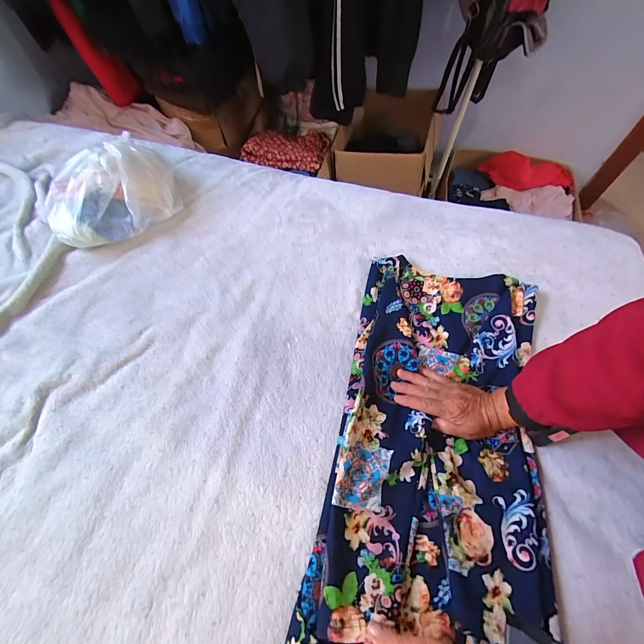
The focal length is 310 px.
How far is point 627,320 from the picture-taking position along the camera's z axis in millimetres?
298

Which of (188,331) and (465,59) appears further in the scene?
(465,59)

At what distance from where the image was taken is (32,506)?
1.386 feet

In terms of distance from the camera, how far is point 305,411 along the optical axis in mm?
480

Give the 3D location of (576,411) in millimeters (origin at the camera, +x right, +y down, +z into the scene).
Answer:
(295, 103, 360)

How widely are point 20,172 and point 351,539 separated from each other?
928mm

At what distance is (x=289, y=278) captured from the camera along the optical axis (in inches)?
23.06

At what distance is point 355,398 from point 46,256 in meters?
0.625

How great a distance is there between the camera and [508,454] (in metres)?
0.447

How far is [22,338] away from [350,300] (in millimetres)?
565

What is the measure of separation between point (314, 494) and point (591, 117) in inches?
67.36

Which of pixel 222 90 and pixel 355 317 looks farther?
pixel 222 90

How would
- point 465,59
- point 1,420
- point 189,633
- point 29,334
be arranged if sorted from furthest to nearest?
point 465,59 > point 29,334 > point 1,420 > point 189,633

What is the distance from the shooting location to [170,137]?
962 mm

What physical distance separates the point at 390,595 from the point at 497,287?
1.591 ft

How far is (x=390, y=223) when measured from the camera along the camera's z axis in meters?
0.643

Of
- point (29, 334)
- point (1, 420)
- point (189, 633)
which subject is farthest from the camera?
point (29, 334)

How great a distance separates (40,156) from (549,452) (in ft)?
3.704

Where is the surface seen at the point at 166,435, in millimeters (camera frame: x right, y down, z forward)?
(-233, 170, 465)

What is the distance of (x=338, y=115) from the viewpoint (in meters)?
0.889

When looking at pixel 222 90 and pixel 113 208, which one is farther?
pixel 222 90

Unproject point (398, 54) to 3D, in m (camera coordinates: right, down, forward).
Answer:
(0.223, -0.780, 0.907)

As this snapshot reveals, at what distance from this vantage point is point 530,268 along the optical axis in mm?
573
